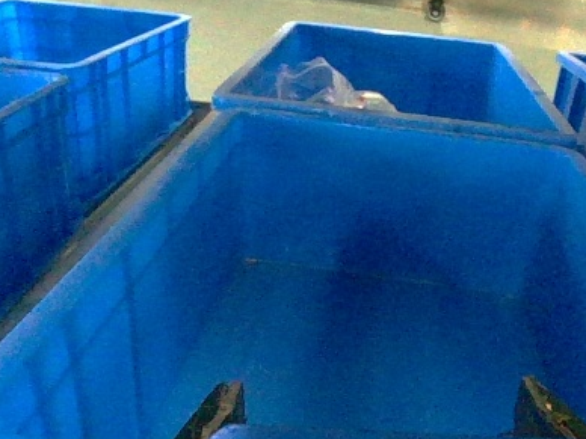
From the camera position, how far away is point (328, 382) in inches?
18.79

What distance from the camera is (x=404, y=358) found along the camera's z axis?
1.653 ft

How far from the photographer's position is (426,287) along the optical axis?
0.594 metres

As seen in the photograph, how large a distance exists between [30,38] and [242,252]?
67.3 cm

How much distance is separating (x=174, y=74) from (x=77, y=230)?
1.294 ft

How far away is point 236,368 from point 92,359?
0.647 feet

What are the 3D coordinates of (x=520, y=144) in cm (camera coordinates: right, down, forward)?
(20.1, -6.7, 53.9)

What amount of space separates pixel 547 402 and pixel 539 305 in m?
0.478

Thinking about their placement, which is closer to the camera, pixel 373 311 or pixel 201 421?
pixel 201 421

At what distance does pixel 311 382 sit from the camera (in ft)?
1.563

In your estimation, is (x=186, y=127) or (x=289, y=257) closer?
(x=289, y=257)

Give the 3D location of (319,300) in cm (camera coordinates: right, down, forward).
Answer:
(2.4, 7.8, 57.1)

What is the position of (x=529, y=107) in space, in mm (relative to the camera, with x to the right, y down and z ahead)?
(272, -129, 703)

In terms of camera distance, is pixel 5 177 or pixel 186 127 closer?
pixel 5 177

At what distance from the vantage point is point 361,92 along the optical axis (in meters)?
0.831

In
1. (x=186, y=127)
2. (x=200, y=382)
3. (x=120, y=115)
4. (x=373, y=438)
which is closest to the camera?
(x=373, y=438)

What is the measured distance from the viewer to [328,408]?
17.81 inches

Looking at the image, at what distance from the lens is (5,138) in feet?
1.714

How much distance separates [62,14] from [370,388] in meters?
0.857

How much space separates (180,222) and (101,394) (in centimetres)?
14.2

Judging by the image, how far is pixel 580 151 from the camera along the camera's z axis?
1.771 ft

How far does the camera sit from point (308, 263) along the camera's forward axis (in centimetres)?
61.8

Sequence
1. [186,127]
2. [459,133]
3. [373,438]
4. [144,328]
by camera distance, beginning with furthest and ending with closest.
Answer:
1. [186,127]
2. [459,133]
3. [144,328]
4. [373,438]
